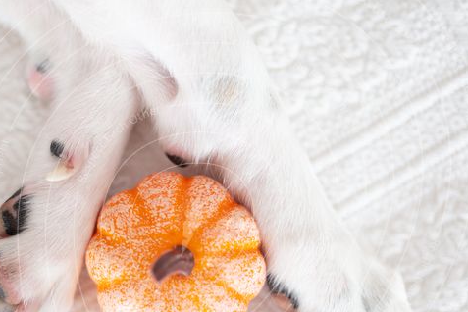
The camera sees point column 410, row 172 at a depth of thirty-nine centimetres.
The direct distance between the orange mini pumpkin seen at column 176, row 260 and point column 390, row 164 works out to eleven centimetres.
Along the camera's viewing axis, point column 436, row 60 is thirty-nine centimetres out.
